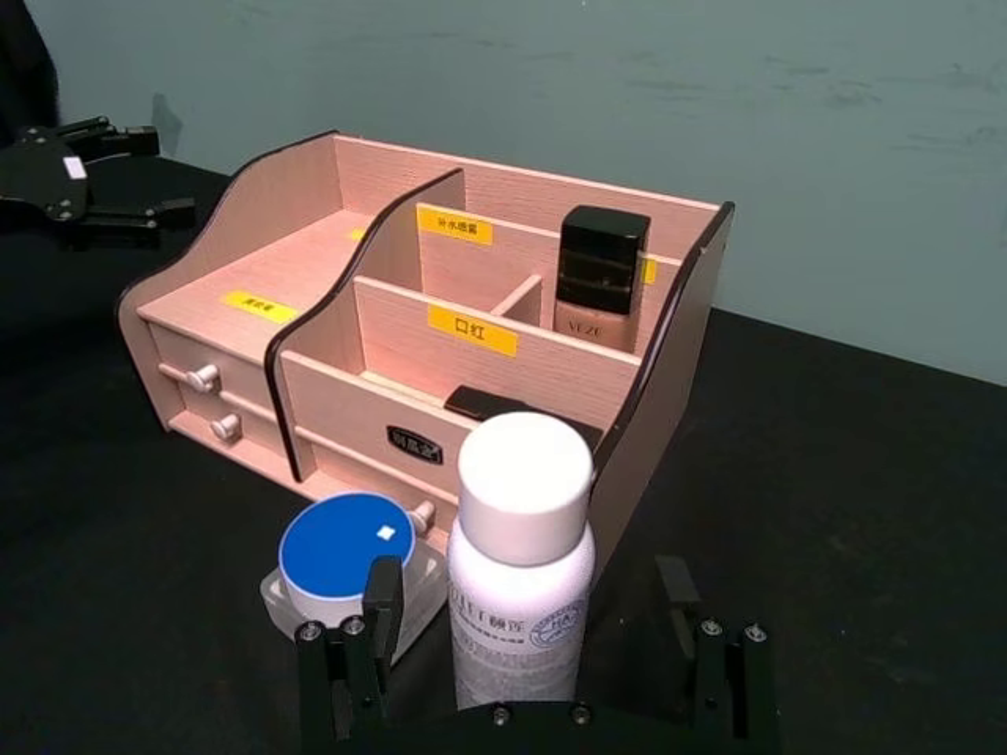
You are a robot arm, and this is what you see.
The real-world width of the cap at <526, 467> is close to 3.1 cm.
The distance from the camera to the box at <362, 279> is 32.6 cm.
